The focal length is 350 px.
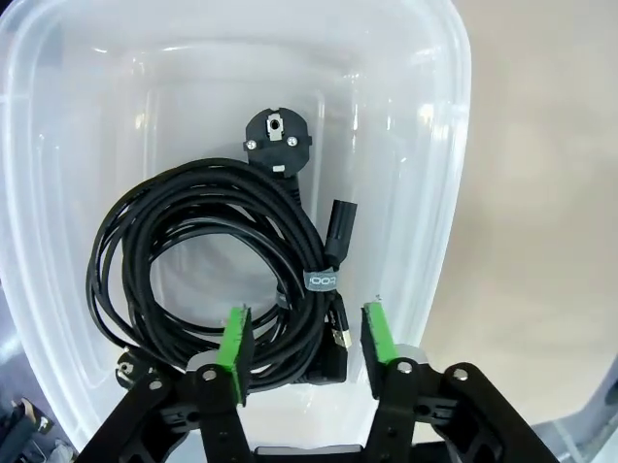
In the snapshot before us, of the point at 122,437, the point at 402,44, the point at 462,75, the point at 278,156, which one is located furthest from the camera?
the point at 402,44

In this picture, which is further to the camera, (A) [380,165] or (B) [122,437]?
(A) [380,165]

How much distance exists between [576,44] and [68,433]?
48.7 cm

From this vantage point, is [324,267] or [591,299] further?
[591,299]

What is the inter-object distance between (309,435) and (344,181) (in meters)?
0.270

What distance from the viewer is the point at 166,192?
0.181 meters

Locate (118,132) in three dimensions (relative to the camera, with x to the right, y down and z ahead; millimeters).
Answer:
(-128, -67, 206)

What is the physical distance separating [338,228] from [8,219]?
0.178 m

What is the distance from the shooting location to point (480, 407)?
0.267ft

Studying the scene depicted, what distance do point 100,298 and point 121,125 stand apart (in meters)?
0.115

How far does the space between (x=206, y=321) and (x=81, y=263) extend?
0.110m

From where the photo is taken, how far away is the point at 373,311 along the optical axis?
0.473 ft

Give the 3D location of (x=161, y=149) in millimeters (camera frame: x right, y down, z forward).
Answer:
(-99, -55, 219)

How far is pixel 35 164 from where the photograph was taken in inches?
5.73

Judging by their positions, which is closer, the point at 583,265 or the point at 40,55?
the point at 40,55

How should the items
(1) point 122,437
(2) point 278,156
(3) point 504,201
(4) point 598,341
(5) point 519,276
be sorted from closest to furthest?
(1) point 122,437
(2) point 278,156
(3) point 504,201
(5) point 519,276
(4) point 598,341

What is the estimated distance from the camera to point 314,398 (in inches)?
12.12

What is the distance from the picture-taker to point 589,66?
0.196 m

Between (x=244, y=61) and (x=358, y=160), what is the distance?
0.098 meters

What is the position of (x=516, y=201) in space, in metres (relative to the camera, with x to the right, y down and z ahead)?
(0.160, -0.024, 0.239)

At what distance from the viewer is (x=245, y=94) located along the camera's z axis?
208 millimetres

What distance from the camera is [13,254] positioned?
140 millimetres

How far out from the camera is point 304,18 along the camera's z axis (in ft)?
0.644
